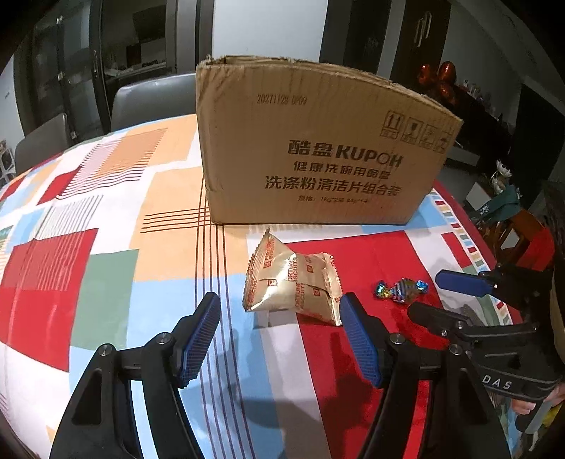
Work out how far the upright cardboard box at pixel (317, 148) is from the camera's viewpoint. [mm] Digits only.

155

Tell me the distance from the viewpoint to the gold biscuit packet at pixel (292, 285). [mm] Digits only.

144

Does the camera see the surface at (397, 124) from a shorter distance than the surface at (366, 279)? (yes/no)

Yes

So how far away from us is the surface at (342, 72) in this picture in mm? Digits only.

109

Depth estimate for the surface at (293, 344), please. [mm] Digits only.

151

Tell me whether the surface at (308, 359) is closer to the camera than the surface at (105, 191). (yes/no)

Yes

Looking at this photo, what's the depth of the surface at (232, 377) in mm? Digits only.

130

